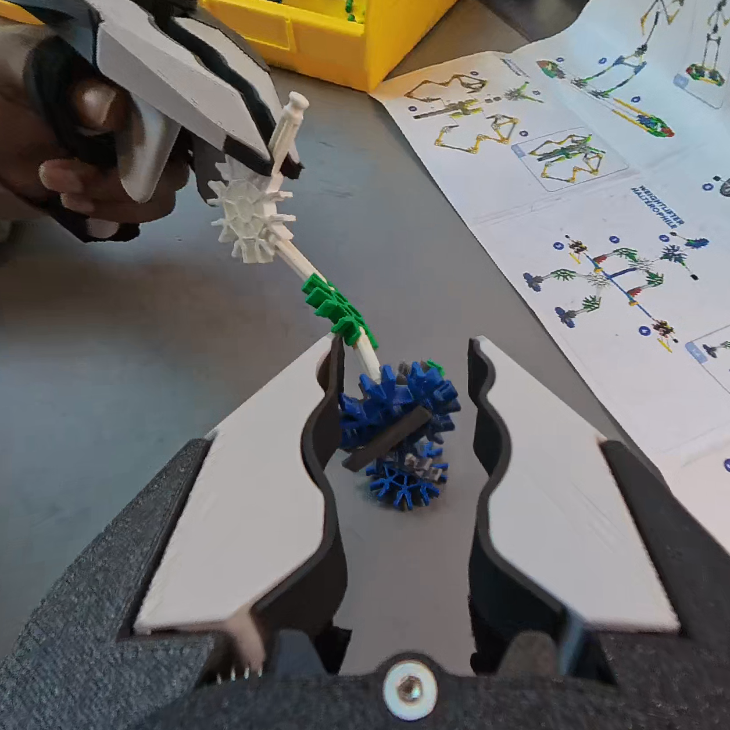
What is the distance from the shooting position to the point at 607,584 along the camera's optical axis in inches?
2.45

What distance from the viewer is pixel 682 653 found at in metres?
0.05

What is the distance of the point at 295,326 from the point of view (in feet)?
0.89

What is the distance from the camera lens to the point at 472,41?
0.45m

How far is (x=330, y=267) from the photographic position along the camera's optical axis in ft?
0.97

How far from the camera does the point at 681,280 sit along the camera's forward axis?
0.892 ft

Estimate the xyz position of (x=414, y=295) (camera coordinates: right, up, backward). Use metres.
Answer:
(0.031, 0.040, -0.278)

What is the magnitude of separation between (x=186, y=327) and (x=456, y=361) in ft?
0.50

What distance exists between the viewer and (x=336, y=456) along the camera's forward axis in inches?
8.83

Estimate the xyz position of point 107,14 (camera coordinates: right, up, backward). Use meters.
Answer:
(-0.079, 0.109, -0.163)

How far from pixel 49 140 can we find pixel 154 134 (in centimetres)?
9.6

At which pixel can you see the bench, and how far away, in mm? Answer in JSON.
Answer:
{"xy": [33, 406], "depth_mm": 251}

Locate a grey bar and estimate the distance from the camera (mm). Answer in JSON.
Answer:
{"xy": [386, 442], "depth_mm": 164}

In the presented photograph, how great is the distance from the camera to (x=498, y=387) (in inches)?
4.24

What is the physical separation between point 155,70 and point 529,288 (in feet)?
0.68
